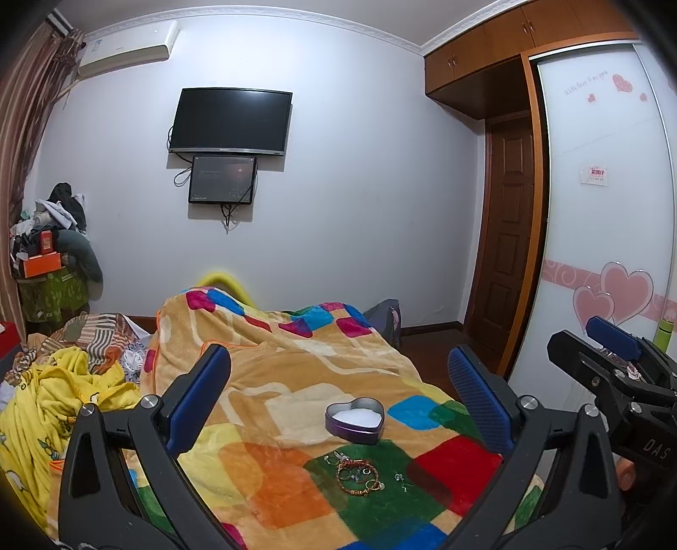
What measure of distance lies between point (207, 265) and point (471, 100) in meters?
2.354

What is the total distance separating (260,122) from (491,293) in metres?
2.192

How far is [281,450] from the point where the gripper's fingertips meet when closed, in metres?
0.313

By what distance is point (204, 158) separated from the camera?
4.175 ft

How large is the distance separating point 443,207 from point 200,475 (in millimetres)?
2210

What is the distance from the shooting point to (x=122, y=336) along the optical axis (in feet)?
2.452

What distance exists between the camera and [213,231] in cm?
146.1

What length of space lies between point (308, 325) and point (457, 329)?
75.19 inches

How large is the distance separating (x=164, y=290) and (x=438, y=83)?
2.507 meters

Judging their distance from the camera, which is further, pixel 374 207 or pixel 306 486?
pixel 374 207

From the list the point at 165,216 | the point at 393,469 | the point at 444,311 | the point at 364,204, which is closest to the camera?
the point at 393,469

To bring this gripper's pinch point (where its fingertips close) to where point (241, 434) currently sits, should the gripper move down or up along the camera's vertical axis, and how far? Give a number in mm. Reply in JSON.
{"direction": "down", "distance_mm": 200}

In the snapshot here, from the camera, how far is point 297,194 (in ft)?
5.213

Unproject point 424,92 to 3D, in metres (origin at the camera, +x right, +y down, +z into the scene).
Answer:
(0.713, -1.502, 1.708)

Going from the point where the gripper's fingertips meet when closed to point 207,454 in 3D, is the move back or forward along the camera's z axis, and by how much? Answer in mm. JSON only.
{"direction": "forward", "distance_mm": 114}

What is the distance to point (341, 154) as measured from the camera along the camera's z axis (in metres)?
1.620

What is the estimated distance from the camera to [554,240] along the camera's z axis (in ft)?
3.039

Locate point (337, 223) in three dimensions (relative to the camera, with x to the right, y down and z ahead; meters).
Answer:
(-0.006, -0.332, 1.722)

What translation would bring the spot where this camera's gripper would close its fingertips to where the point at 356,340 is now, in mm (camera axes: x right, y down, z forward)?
(63, 207, 772)

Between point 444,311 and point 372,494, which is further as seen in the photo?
point 444,311

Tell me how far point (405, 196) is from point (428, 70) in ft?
3.934

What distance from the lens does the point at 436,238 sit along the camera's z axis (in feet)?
6.671

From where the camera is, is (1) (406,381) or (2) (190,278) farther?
(2) (190,278)

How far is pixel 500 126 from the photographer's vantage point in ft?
5.631

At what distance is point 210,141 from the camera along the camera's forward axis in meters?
1.258

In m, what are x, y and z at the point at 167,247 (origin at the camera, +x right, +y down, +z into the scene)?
(-1.075, -0.157, 1.373)

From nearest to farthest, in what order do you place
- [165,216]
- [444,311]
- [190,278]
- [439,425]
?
[439,425] < [165,216] < [190,278] < [444,311]
